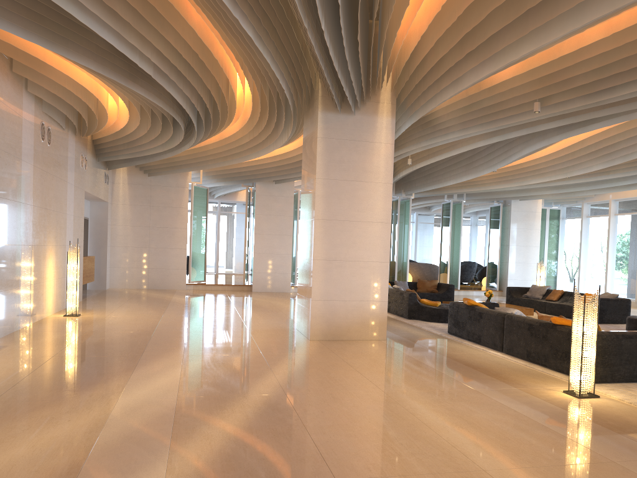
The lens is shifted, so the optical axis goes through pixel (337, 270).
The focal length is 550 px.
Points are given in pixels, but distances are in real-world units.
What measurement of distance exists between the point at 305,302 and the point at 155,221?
10040mm

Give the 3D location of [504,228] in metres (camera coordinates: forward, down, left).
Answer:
(20.41, -1.56, -6.16)

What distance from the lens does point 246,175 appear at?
17522mm

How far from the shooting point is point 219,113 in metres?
9.77

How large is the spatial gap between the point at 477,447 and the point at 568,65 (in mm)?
5224

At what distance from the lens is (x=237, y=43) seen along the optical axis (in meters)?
6.41

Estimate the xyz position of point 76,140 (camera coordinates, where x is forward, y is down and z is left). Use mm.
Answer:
(11974, -2818, 5674)

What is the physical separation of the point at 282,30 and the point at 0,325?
18.2ft

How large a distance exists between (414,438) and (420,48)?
16.3 ft

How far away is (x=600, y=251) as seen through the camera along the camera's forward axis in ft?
63.1

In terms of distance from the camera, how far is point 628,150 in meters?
11.1

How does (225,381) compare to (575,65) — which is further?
(575,65)

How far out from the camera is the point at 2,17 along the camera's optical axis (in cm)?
551

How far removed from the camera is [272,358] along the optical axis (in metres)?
6.99

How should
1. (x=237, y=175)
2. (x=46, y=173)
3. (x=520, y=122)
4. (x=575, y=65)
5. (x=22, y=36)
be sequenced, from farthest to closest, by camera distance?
(x=237, y=175), (x=46, y=173), (x=520, y=122), (x=575, y=65), (x=22, y=36)

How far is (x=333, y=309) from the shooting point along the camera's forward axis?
28.3 feet

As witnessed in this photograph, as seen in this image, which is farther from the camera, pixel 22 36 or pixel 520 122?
pixel 520 122

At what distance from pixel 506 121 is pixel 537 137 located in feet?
6.45

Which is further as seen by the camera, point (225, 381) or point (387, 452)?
point (225, 381)

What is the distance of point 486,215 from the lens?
1044 inches

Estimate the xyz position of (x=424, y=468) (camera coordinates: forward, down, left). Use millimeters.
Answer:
(3568, 1281, -562)

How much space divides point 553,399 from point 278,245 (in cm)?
1330

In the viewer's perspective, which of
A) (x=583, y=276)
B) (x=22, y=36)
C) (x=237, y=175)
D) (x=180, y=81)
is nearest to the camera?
(x=22, y=36)
